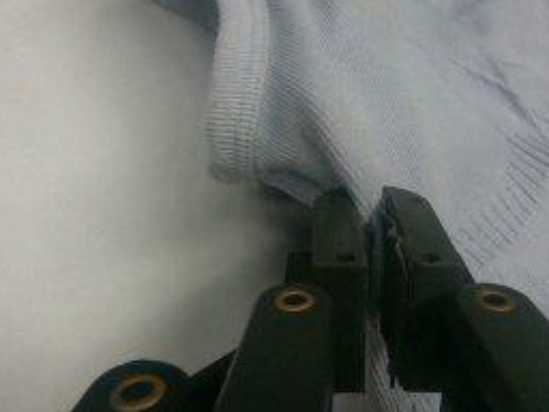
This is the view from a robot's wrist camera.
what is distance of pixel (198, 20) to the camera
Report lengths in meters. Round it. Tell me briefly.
Pixel (198, 20) appears at a camera distance of 0.24 m.
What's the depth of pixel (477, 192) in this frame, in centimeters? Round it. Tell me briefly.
The camera sees pixel (477, 192) at a depth of 17 cm.
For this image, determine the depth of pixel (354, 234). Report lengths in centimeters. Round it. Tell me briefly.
In camera coordinates, pixel (354, 234) has a depth of 9 cm.
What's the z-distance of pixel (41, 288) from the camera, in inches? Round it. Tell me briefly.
The estimated depth of pixel (41, 288) from the camera is 6 in.
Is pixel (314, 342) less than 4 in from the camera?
Yes
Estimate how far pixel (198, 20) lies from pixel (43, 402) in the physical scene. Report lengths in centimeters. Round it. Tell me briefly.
Measured point to point, pixel (43, 402) and pixel (198, 20) are 18 cm apart.
